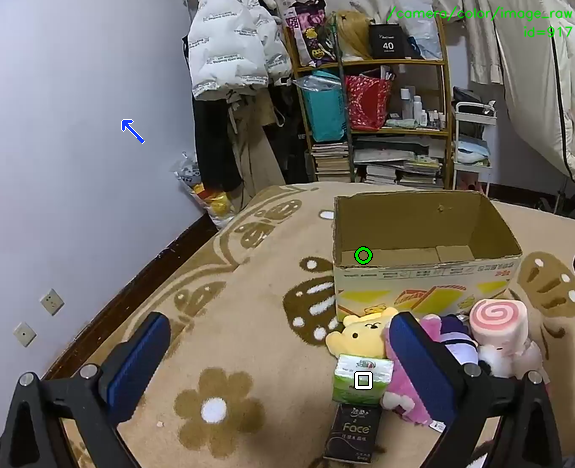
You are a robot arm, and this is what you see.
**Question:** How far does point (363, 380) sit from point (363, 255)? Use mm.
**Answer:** approx 249 mm

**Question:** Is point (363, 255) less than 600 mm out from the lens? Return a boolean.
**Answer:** true

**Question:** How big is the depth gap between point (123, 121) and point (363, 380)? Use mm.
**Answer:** 716 mm behind.

